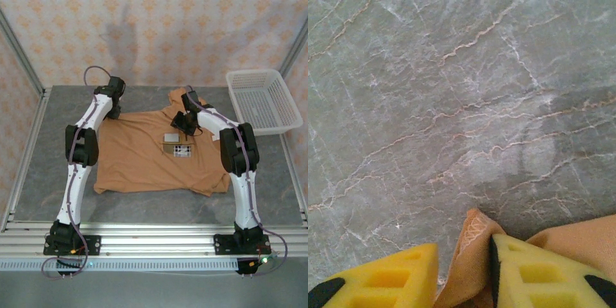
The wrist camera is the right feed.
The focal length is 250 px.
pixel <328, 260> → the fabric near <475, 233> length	10.7 cm
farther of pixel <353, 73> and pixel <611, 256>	pixel <353, 73>
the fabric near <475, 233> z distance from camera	8.3 cm
